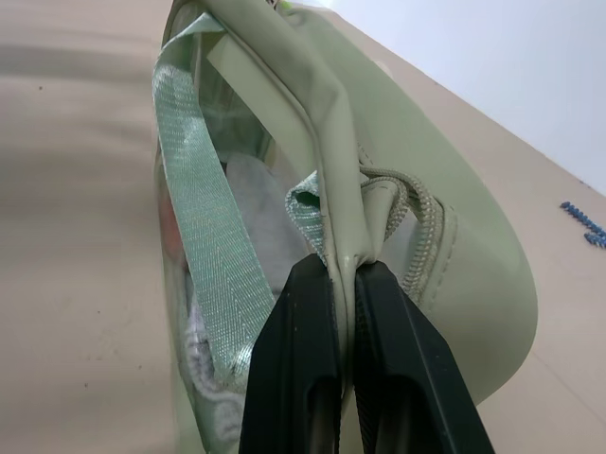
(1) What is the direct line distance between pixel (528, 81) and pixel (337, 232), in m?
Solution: 0.624
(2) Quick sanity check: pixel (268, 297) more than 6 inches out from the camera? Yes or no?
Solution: no
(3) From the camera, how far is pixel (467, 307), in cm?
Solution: 9.3
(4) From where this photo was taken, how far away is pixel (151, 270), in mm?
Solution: 228
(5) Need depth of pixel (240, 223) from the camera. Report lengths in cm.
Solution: 13.1
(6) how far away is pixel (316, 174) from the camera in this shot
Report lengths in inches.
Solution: 3.9
